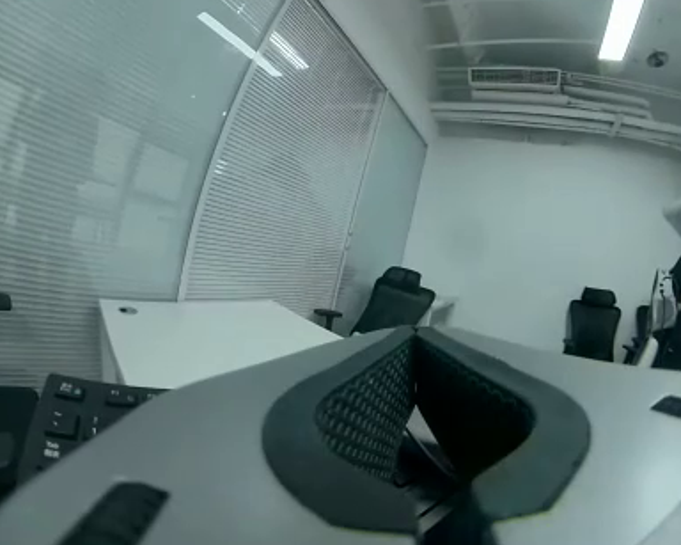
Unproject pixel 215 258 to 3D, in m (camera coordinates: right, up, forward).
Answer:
(-0.531, 0.044, 1.154)

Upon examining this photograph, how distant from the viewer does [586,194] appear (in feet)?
5.846

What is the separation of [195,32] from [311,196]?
3.131 feet

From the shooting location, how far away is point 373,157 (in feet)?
5.902

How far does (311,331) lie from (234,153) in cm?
79.6

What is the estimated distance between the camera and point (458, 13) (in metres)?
1.382

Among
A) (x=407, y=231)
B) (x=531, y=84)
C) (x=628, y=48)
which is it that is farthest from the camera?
(x=407, y=231)

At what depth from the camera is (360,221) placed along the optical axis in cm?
191.4

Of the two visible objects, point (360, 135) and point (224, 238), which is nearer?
point (224, 238)

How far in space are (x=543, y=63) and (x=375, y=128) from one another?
196.8 centimetres

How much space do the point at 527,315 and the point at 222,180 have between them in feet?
8.484

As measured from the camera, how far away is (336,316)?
183.7 centimetres

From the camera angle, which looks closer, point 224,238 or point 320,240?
point 224,238

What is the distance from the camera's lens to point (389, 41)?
57.00 inches

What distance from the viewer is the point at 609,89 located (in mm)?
1212

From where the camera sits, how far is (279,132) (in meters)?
1.176

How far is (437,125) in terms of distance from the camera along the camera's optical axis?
2.454 meters

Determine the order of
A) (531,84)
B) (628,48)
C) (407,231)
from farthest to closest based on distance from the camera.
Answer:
(407,231) → (531,84) → (628,48)

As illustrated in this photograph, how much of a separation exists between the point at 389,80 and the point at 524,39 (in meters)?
1.146

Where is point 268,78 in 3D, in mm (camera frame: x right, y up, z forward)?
(-370, 831, 1016)

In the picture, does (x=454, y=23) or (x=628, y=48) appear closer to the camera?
(x=628, y=48)

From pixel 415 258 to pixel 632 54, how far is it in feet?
9.391

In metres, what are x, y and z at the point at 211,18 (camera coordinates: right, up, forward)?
(-0.560, 0.890, 0.720)
